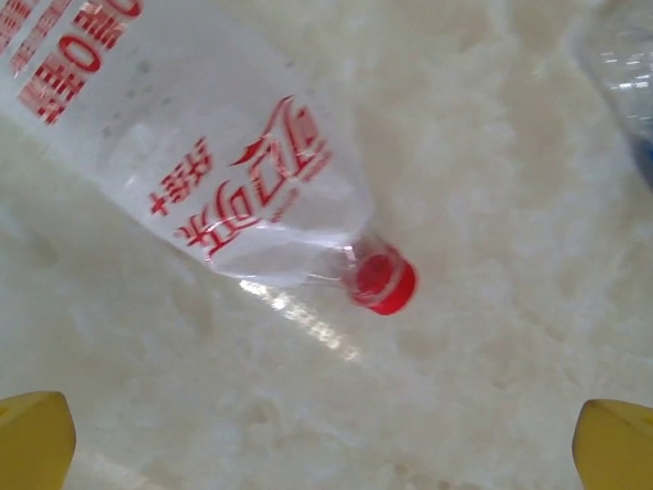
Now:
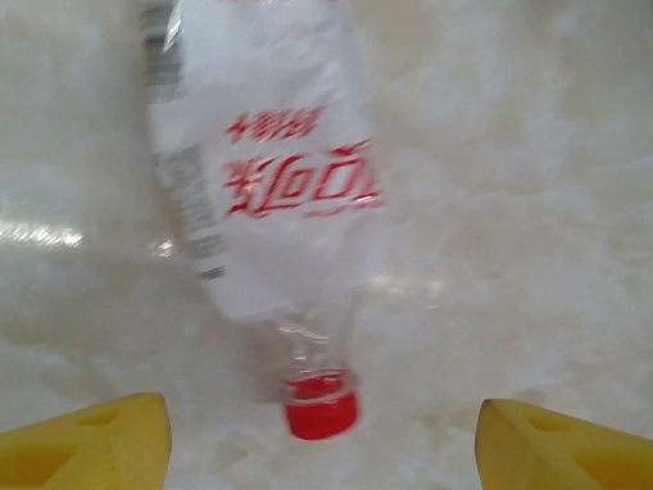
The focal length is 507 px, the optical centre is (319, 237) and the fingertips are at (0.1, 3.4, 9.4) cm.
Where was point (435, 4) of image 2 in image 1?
[571, 170]
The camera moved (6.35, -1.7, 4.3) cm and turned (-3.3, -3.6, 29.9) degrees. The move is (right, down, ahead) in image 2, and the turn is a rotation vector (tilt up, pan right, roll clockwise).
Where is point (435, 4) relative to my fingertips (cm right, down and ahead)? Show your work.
Same point in image 1: (571, 170)
Lens distortion: small
Corrected for the turn = (571, 170) rotated by (3.3, 3.6, -29.9) degrees = (536, 8)
Shift in x = 536 - 435 = 101 px
Pixels from centre = 536 - 319 = 217 px
Depth = (focal length * move right - pixels from centre * move ahead) / shift = (507 * 6.35 - 217 * 4.3) / 101 = (3219.45 - 933.1) / 101 = 2286.35 / 101 = 22.6 cm
Right of the camera = (x - centre x) * depth / focal length = (435 - 319) * 22.6 / 507 = 5.2 cm
Down from the camera = (y - centre y) * depth / focal length = (4 - 237) * 22.6 / 507 = -10.4 cm
From the fingertips = (right, down, depth) - fingertips = (5.2, -10.4, 22.6) - (0.1, 3.4, 9.4) = (5.1, -13.8, 13.2) cm
Would closing now pinch that exact spot? no
